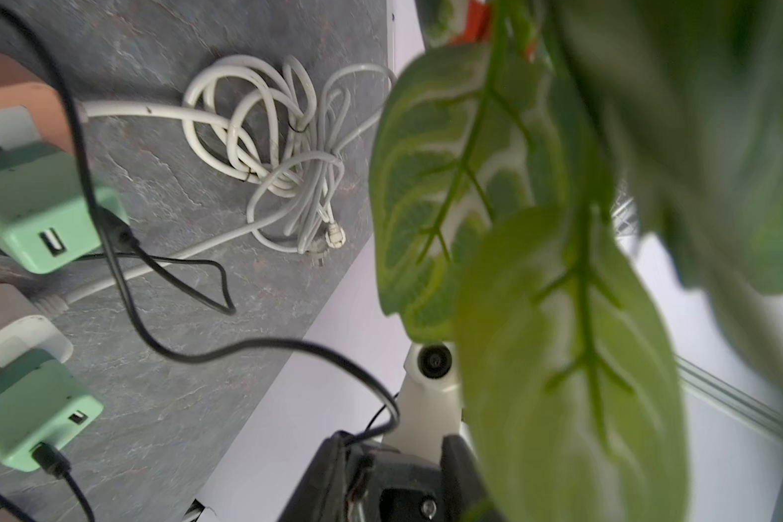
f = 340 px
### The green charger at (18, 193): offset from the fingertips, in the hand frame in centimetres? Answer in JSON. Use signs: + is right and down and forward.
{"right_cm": -14.3, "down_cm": -5.2, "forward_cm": 6.5}

